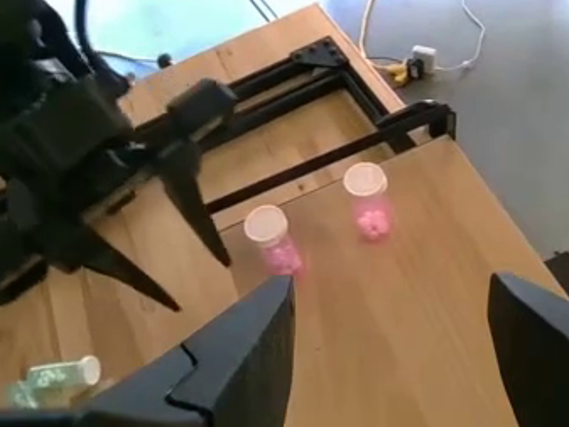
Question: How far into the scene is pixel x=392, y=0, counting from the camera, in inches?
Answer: Approx. 84.7 in

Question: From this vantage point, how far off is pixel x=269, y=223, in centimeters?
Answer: Approx. 35.0 cm

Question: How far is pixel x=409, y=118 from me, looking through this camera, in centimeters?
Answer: Approx. 58.7 cm

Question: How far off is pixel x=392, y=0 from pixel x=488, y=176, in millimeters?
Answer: Approx. 956 mm

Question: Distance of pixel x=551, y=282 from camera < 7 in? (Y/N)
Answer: N

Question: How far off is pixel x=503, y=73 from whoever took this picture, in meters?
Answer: Approx. 1.790 m

